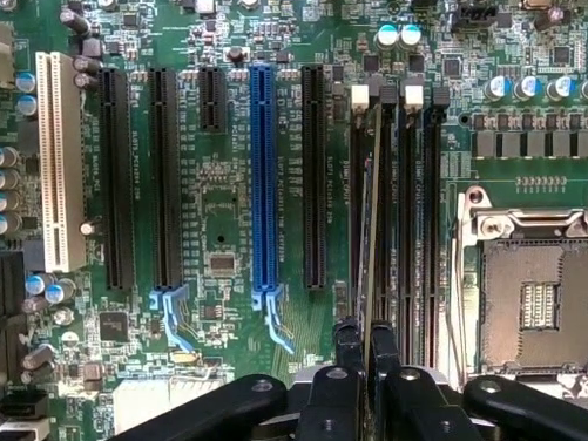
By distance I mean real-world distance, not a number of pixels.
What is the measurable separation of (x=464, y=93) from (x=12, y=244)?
199 mm

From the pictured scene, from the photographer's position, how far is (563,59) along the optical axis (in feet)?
0.592

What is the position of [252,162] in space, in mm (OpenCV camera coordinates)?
(-16, -23, 187)

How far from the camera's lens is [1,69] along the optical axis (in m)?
0.188

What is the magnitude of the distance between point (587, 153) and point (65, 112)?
0.208 m

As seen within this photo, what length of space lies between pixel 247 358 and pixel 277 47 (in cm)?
13.1

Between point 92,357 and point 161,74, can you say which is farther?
point 92,357

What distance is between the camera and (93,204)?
7.78 inches

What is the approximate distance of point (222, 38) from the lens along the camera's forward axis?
0.621ft

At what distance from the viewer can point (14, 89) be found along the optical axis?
0.196 metres

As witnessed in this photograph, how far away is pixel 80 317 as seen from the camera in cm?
20.4

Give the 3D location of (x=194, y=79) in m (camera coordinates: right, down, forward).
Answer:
(-0.041, -0.058, 0.192)

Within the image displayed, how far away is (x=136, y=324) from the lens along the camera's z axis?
0.665ft

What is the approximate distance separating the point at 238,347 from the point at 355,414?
0.116 metres

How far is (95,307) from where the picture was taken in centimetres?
20.3

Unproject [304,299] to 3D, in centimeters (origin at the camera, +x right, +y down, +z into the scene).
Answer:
(0.5, 3.4, 19.7)

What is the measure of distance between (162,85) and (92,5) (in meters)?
0.047

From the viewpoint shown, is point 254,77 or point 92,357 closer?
point 254,77

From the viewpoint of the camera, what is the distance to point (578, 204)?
0.610ft

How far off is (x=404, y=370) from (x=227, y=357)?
0.104m
